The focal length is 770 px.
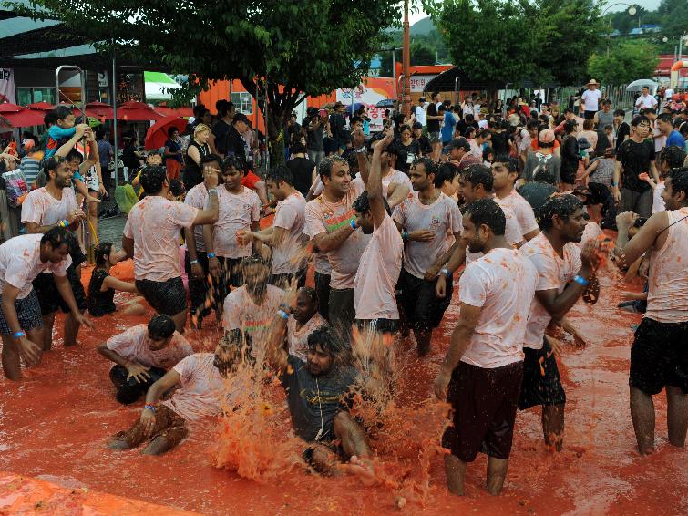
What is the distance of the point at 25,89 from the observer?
21.2 metres

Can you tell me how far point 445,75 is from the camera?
35.0 metres

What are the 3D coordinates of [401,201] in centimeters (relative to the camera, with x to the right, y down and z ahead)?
(54, -53, 723)

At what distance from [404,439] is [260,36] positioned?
768 cm

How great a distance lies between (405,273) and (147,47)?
758cm

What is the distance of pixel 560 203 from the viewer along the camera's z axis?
4.79 metres

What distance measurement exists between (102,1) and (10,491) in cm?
931

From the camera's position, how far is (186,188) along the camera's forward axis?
36.3 feet

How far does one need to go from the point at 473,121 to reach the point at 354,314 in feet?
40.5

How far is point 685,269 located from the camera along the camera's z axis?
503cm

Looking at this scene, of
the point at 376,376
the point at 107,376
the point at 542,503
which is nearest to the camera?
the point at 542,503

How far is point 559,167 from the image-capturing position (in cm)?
1304

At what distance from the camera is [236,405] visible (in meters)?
5.94

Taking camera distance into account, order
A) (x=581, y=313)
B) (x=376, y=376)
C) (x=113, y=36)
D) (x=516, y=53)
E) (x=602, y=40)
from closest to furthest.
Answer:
(x=376, y=376) → (x=581, y=313) → (x=113, y=36) → (x=516, y=53) → (x=602, y=40)

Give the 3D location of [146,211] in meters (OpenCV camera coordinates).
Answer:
(-1.84, -0.43, 7.10)

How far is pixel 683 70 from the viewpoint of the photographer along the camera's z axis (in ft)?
221

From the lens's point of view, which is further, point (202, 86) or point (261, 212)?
point (202, 86)

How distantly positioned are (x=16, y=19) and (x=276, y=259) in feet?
35.7

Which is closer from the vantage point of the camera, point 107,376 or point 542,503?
point 542,503

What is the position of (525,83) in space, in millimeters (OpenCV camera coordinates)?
(8184, -7878, 34829)

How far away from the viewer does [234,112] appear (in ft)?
40.0

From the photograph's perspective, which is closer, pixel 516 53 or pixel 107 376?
pixel 107 376

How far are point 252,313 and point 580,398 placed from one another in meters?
2.88
